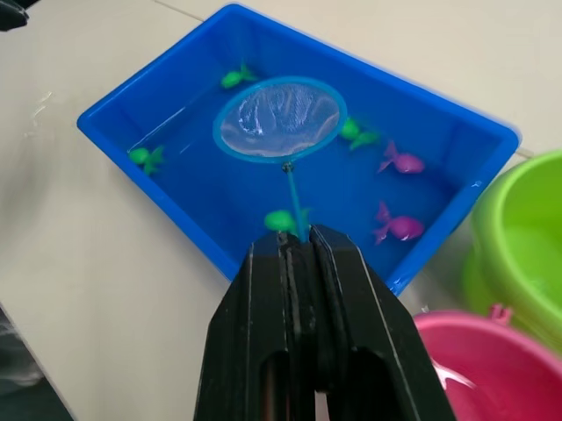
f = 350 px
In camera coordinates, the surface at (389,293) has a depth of 6.5 centimeters.
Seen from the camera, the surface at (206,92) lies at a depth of 35.4 centimeters.
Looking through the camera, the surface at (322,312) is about 6.4 centimeters away.
